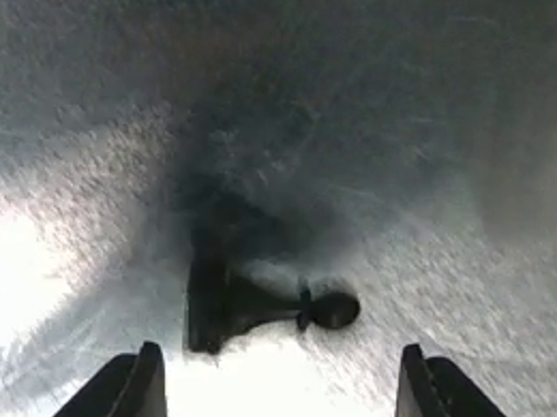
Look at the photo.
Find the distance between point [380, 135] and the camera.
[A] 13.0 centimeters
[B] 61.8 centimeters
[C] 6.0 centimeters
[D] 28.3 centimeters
A
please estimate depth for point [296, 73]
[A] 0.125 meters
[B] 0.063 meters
A
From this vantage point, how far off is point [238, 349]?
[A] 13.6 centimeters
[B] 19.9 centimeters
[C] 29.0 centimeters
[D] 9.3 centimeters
A
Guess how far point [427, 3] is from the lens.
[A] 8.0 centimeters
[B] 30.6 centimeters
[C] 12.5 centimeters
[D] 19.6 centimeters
C
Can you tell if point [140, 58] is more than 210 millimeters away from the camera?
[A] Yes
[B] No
B
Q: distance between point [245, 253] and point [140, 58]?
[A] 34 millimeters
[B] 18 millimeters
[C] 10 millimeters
A
